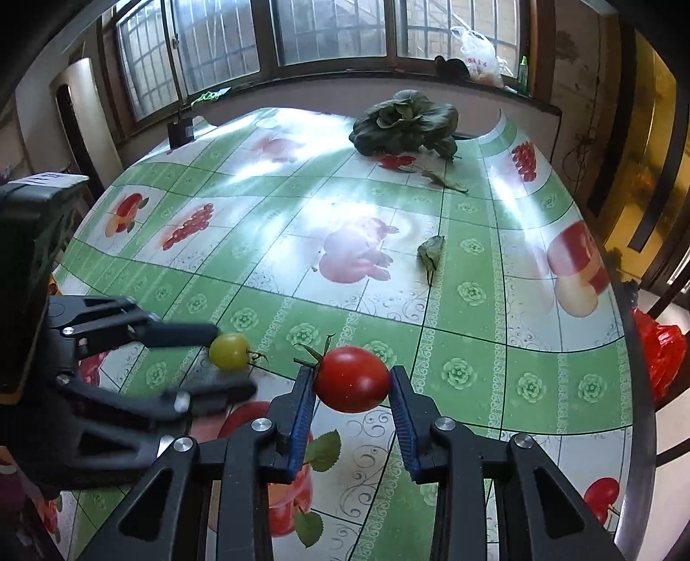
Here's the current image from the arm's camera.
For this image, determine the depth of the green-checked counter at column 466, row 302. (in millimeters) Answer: It's about 181 millimeters away.
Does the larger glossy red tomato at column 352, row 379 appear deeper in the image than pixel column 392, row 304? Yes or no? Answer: No
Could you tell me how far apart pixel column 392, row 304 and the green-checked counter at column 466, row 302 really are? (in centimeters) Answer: 6 centimeters
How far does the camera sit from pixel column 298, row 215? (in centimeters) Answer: 26 centimeters or so.
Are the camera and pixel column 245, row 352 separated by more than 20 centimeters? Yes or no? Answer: No
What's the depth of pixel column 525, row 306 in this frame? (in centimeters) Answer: About 17 centimeters from the camera.
